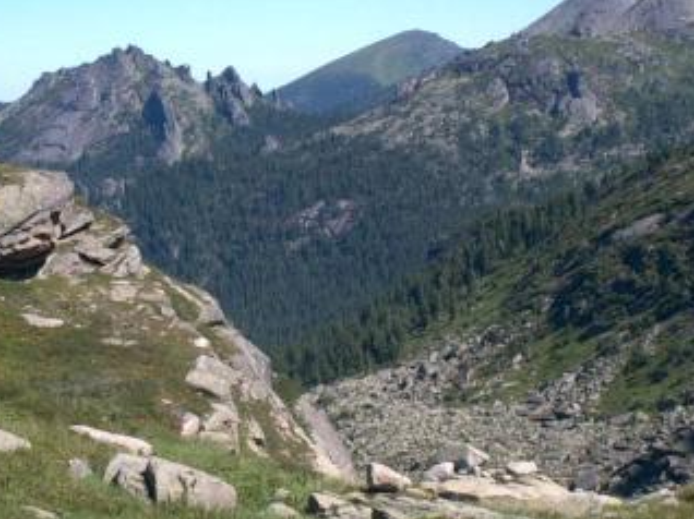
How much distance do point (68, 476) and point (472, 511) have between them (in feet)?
37.1

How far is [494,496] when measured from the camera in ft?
114

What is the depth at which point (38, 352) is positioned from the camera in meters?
46.1

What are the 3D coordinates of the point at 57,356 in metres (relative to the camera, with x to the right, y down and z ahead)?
(-12.65, 4.24, 46.21)

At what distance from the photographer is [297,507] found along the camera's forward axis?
31624mm

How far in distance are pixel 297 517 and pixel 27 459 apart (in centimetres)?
767

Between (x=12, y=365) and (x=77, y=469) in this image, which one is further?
(x=12, y=365)

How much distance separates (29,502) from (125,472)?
4.10m

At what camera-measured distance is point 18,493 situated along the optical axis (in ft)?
88.0

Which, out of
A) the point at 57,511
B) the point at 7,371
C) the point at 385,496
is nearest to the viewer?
the point at 57,511

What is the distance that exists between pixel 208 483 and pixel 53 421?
388 inches

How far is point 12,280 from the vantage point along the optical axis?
53.3 m

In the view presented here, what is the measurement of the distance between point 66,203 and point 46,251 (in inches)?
158

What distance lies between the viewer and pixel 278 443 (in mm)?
49047

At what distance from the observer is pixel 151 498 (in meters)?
29.4

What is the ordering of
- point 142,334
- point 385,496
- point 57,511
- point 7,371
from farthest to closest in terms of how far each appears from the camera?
1. point 142,334
2. point 7,371
3. point 385,496
4. point 57,511

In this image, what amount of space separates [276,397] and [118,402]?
44.4 feet

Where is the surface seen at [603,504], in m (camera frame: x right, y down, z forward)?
(8.34, 7.98, 34.50)

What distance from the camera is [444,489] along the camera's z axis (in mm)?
34793

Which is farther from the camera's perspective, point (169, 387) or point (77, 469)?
point (169, 387)

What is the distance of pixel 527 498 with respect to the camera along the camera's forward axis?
34867mm

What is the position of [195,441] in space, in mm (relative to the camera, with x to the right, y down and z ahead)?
(-5851, 7021, 40797)
